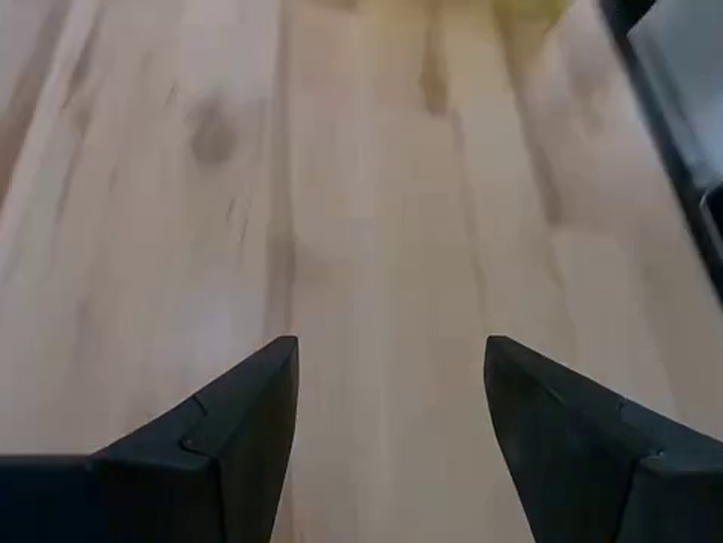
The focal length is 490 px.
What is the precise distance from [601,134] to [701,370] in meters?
0.137

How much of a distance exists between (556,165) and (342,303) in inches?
5.85

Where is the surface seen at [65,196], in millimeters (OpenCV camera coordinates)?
(-102, -26, 165)

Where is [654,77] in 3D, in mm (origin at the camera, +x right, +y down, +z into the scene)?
(195, -129, 326)

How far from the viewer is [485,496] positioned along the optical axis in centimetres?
16.5

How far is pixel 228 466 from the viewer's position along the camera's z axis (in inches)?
2.39

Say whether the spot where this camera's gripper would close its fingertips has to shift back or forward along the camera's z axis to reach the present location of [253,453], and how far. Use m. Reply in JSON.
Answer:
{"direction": "back", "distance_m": 0.038}

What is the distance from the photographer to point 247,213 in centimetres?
18.5

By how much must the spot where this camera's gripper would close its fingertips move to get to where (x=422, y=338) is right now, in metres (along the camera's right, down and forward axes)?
(0.015, 0.005, 0.075)

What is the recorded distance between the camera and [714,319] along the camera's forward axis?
242 mm

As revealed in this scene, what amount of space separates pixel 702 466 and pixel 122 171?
18.4cm

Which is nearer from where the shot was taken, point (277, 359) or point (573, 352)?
point (277, 359)

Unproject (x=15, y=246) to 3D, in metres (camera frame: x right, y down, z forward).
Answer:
(-0.110, -0.008, 0.152)

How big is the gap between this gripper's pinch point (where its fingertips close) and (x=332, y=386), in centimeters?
6.1

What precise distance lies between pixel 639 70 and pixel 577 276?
19.1 centimetres

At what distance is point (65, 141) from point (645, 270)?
0.854 feet

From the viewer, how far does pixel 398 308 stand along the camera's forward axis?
18.7 centimetres

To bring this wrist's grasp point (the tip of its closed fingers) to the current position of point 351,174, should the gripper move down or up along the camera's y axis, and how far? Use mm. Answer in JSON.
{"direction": "up", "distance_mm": 61}

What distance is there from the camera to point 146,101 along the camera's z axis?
19.2 cm

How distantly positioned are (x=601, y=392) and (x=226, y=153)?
0.531ft

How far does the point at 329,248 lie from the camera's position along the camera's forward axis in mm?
189

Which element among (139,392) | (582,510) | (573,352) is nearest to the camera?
(582,510)

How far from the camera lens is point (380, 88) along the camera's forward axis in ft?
0.786

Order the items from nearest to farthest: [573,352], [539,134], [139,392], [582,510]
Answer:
1. [582,510]
2. [139,392]
3. [573,352]
4. [539,134]

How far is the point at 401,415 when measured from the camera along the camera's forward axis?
16.8cm

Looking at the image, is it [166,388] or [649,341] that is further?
[649,341]

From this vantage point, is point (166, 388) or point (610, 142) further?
point (610, 142)
